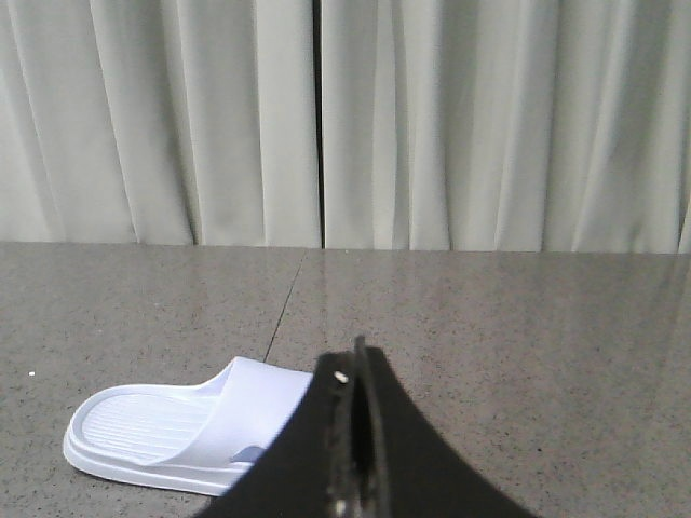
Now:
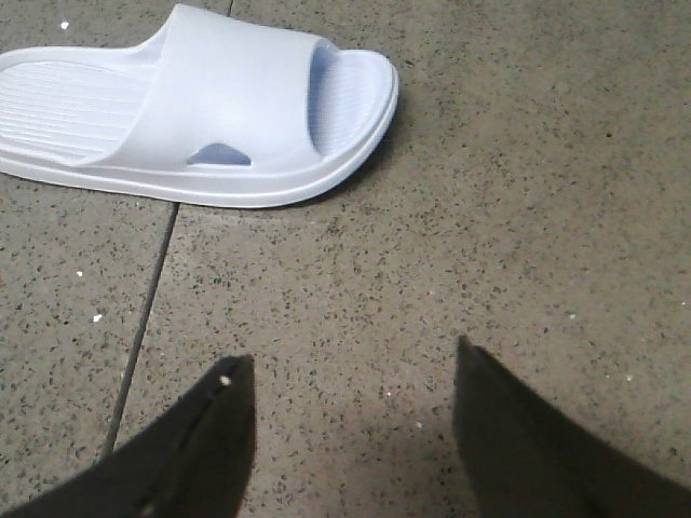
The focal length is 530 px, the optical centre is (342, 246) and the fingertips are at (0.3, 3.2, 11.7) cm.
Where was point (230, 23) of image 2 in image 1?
[270, 368]
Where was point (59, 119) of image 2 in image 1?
[138, 433]
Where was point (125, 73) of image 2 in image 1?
[190, 403]
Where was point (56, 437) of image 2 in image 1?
out of view
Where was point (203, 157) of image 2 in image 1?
[242, 456]
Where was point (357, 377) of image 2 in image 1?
out of view
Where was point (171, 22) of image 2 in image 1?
[231, 368]
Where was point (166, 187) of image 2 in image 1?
[210, 482]
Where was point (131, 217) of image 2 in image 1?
[178, 508]
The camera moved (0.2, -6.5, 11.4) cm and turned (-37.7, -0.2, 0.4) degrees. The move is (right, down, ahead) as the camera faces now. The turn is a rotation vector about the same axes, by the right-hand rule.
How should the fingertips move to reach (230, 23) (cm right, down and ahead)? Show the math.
In image 1: (270, 368)
Lens distortion: small
Without the rotation = (270, 368) rotated by (37.7, 0.2, -0.4) degrees = (266, 2)
Parallax in x = 266 - 230 = 36 px
Pixels from centre = 266 - 342 = -76 px
Depth = (focal length * move right - pixels from centre * move ahead) / parallax = (530 * 0.2 - (-76) * 11.4) / 36 = (106 - (-866.4)) / 36 = 972.4 / 36 = 27.0 cm
Right of the camera = (x - centre x) * depth / focal length = (230 - 342) * 27.0 / 530 = -5.7 cm
Down from the camera = (y - centre y) * depth / focal length = (23 - 246) * 27.0 / 530 = -11.4 cm
Offset = (right, down, depth) - fingertips = (-5.7, -11.4, 27.0) - (0.3, 3.2, 11.7) = (-6.0, -14.6, 15.3) cm
If I closed now, would that point be between the fingertips? no
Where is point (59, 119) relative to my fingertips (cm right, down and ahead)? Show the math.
In image 1: (138, 433)
Lens distortion: small
Without the rotation = (138, 433) rotated by (37.7, 0.2, -0.4) degrees = (142, 73)
Parallax in x = 142 - 59 = 83 px
Pixels from centre = 142 - 342 = -200 px
Depth = (focal length * move right - pixels from centre * move ahead) / parallax = (530 * 0.2 - (-200) * 11.4) / 83 = (106 - (-2280)) / 83 = 2386 / 83 = 28.7 cm
Right of the camera: about -15.1 cm
Down from the camera: about -6.8 cm
Offset = (right, down, depth) - fingertips = (-15.1, -6.8, 28.7) - (0.3, 3.2, 11.7) = (-15.4, -10.0, 17.0) cm
If I closed now, would that point be between the fingertips? no
